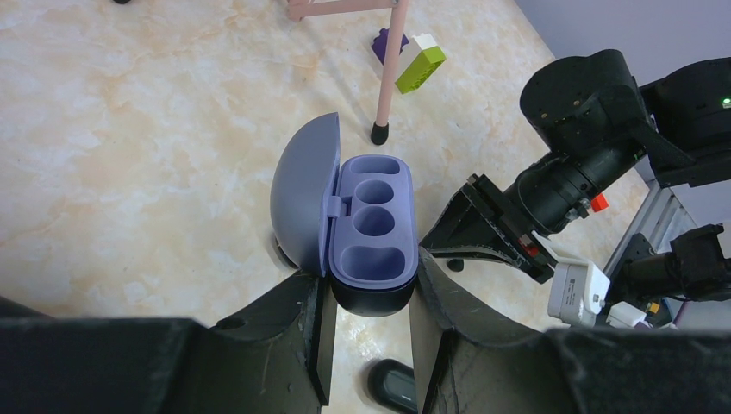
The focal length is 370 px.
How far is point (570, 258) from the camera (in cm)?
27.8
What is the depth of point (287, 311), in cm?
8.1
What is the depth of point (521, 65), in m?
0.67
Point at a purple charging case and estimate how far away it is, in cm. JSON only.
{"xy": [341, 209], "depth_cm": 12.1}
